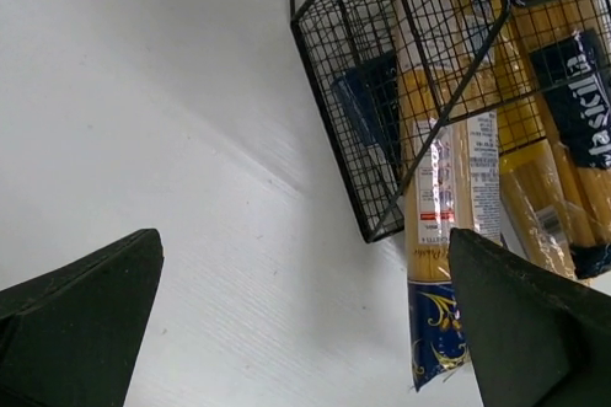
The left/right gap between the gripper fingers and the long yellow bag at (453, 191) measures 9.2 centimetres to the right.
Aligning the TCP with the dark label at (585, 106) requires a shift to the right.
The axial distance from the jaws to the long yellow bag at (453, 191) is 11.1 centimetres.
